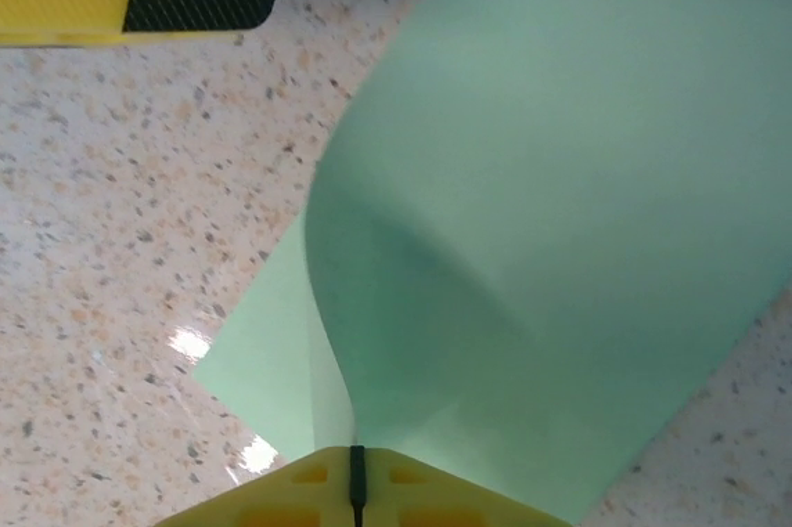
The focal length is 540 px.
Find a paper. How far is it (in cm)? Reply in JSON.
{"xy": [543, 242], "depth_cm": 12.0}
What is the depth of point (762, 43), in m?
0.107
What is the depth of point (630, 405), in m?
0.116
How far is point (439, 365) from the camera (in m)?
0.127
